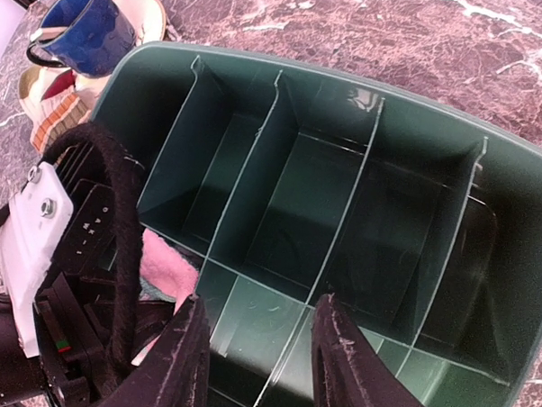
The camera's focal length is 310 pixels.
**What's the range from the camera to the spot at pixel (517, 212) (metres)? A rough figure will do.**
Roughly 0.16 metres

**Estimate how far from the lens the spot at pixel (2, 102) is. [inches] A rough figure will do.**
Roughly 15 inches

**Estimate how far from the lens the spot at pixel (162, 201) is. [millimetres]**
Roughly 210 millimetres

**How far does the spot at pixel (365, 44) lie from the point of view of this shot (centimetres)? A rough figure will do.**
Roughly 24 centimetres

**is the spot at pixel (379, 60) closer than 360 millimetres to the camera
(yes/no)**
Yes

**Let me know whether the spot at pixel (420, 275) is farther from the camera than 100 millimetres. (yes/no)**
Yes

